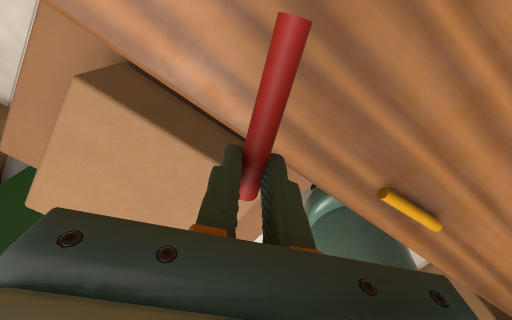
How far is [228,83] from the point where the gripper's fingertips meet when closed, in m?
0.12

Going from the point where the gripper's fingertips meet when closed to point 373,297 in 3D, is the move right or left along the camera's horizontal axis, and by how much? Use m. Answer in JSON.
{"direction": "right", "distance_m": 0.031}

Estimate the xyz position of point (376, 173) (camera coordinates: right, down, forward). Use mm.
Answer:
(143, 16, 289)

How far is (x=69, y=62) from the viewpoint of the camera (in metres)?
0.68

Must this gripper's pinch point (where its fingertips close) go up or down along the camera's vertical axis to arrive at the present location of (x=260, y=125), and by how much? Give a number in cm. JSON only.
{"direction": "up", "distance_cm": 1.9}

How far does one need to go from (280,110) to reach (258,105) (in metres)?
0.01

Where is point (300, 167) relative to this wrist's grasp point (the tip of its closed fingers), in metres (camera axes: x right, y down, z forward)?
(0.054, 0.007, 0.131)

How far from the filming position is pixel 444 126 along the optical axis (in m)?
0.26

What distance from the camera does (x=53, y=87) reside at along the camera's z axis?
711mm

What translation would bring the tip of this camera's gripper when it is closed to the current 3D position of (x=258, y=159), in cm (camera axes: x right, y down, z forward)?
(0.4, -0.2, -1.8)

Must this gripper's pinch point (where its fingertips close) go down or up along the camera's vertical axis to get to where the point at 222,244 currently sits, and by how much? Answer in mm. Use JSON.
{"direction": "down", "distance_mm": 20}

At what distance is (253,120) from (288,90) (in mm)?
23

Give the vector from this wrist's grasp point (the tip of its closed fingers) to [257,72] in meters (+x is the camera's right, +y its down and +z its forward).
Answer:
(0.004, -0.085, 0.079)

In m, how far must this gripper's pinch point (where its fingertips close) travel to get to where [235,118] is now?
0.11

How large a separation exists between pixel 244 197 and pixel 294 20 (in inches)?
3.77

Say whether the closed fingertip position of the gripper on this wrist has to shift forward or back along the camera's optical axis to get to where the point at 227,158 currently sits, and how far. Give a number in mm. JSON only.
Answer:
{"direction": "back", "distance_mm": 24}

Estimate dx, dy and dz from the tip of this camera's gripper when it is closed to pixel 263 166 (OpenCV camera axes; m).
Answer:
(0.007, 0.002, -0.014)

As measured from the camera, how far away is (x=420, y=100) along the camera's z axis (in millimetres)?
247

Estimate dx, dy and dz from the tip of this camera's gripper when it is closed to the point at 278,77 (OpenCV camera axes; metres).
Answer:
(0.013, -0.040, -0.039)

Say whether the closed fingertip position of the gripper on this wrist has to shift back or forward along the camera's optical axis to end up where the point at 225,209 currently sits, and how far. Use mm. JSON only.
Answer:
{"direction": "back", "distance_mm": 60}
